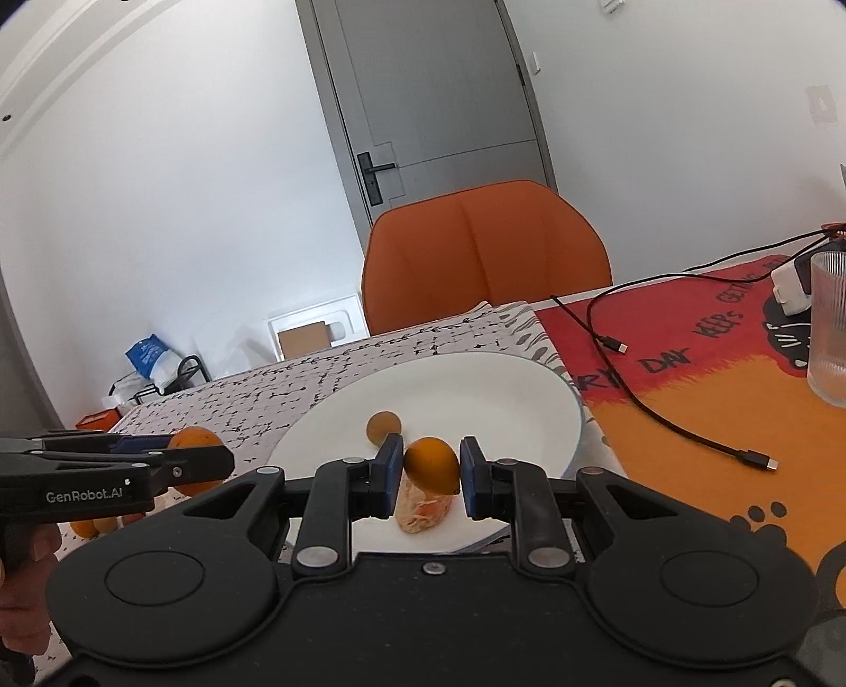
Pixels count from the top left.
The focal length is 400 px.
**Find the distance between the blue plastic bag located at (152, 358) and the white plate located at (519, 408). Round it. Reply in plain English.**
The direct distance between the blue plastic bag located at (152, 358) and the white plate located at (519, 408) works out to 202 cm.

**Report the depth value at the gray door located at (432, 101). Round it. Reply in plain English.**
Relative to the camera, the gray door located at (432, 101) sits at a depth of 143 cm.

